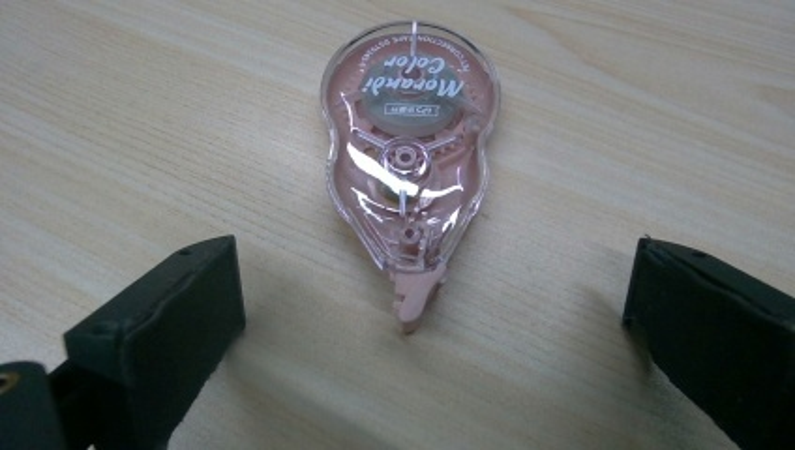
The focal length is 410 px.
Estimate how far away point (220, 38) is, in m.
0.146
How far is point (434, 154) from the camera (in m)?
0.108
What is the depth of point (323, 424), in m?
0.090
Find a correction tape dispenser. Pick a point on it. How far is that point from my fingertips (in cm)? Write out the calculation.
Where the fingertips would meet: pixel (429, 248), depth ≈ 11.2 cm
Correction tape dispenser: pixel (409, 90), depth ≈ 11.3 cm
Forward = object depth - fingertip depth = 11.3 - 11.2 = 0.1 cm
Right of the fingertips ≈ -0.5 cm
Down from the fingertips ≈ -4.4 cm
Straight-line distance = √(forward² + right² + down²) = √(0.1² + (-0.5)² + (-4.4)²) = 4.4 cm
